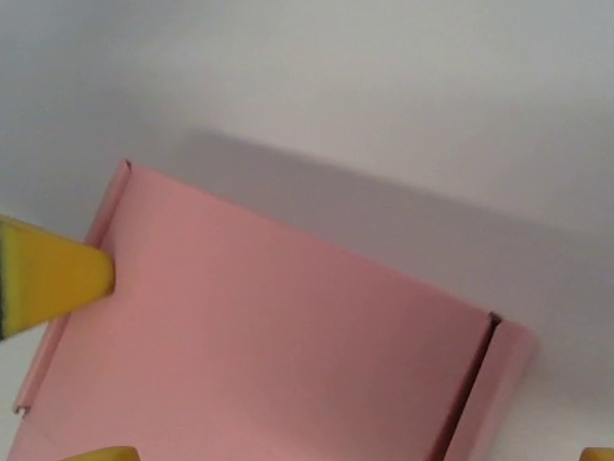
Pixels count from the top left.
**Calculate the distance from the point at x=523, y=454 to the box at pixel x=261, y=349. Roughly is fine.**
Around 8 cm

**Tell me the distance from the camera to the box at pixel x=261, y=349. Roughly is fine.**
Around 17 cm

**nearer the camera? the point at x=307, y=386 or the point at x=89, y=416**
The point at x=307, y=386

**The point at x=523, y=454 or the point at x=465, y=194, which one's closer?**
The point at x=523, y=454

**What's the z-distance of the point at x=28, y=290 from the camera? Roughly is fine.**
Around 17 cm

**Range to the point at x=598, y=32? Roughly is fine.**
Around 16 cm

